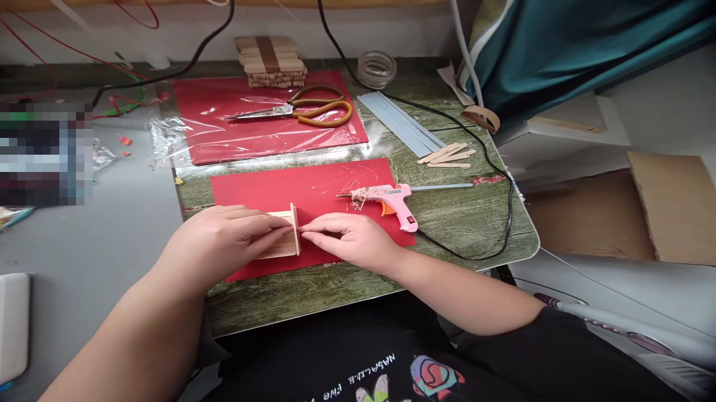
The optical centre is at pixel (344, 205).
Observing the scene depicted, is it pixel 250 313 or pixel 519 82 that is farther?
pixel 519 82

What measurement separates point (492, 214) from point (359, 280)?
0.976 ft

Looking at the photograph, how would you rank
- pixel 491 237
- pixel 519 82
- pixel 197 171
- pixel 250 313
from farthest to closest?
pixel 519 82 → pixel 491 237 → pixel 197 171 → pixel 250 313

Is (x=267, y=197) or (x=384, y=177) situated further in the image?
(x=384, y=177)

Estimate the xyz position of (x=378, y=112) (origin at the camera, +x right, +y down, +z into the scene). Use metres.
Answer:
(0.066, -0.240, 0.344)

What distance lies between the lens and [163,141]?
27.4 cm

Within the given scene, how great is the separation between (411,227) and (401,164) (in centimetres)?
15.3

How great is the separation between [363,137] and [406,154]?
0.090 meters

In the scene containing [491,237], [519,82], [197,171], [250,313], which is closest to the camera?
[250,313]

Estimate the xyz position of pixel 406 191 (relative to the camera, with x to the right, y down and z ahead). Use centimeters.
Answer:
(10.2, -3.1, 29.4)

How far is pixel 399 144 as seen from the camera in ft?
1.102

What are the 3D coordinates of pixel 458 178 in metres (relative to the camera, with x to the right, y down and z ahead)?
(0.219, -0.068, 0.341)

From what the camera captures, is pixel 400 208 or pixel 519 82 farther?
pixel 519 82

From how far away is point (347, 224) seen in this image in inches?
8.63

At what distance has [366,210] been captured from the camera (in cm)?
30.2

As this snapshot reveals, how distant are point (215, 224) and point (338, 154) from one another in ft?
0.761

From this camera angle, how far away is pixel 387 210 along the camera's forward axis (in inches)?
11.54

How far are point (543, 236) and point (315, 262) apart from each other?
978mm

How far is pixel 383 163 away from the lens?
1.053ft

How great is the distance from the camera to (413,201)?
12.46 inches

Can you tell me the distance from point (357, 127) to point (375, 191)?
0.171 metres

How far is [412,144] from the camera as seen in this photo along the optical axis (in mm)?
338

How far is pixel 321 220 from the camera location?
242 millimetres
